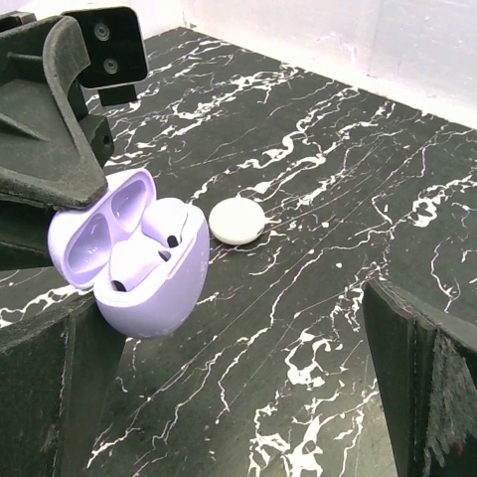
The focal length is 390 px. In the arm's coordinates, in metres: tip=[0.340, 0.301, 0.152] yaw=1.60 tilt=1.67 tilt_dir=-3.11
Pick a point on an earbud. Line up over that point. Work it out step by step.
Earbud: at (163, 221)
Spot straight below the gripper: (257, 422)
Offset right in the picture: about -0.026 m
Offset up in the picture: about 0.001 m
Picture right, in the arm's axes = (cos(yaw), sin(yaw)) = (cos(1.60), sin(1.60)) = (-0.029, 1.000)
Picture up, in the arm's axes = (-sin(yaw), cos(yaw)) = (-1.000, -0.029)
Move = offset right * picture right + offset up * picture up = -0.026 * (-0.029, 1.000) + 0.001 * (-1.000, -0.029) = (0.000, -0.026) m
Goal = tip + move = (0.340, 0.301) + (0.000, -0.026) = (0.340, 0.275) m
Length of the move = sqrt(0.000^2 + (-0.026)^2) = 0.026 m
Lined up before the move (within 0.02 m)? 0.026 >= 0.02, so no
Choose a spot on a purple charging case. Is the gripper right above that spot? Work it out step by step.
Purple charging case: at (150, 310)
Spot straight below the gripper: (257, 422)
Offset right in the picture: about -0.027 m
Offset up in the picture: about -0.027 m, after correcting for the viewing angle (in raw pixels, the point is above the landing spot)
Picture right, in the arm's axes = (cos(yaw), sin(yaw)) = (cos(1.60), sin(1.60)) = (-0.029, 1.000)
Picture up, in the arm's axes = (-sin(yaw), cos(yaw)) = (-1.000, -0.029)
Move = offset right * picture right + offset up * picture up = -0.027 * (-0.029, 1.000) + (-0.027) * (-1.000, -0.029) = (0.028, -0.026) m
Goal = tip + move = (0.340, 0.301) + (0.028, -0.026) = (0.368, 0.275) m
Length of the move = sqrt(0.028^2 + (-0.026)^2) = 0.038 m
Lined up (within 0.02 m)? 0.038 >= 0.02, so no
